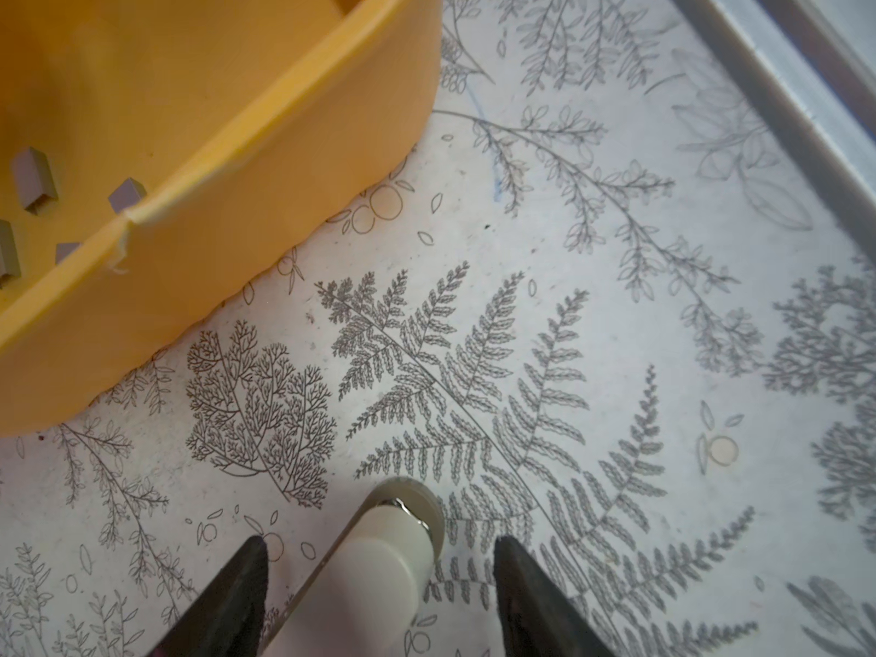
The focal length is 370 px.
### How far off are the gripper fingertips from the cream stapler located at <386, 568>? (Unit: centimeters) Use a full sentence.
Distance from the claw tips to the cream stapler located at <386, 568> is estimated at 1.3 cm.

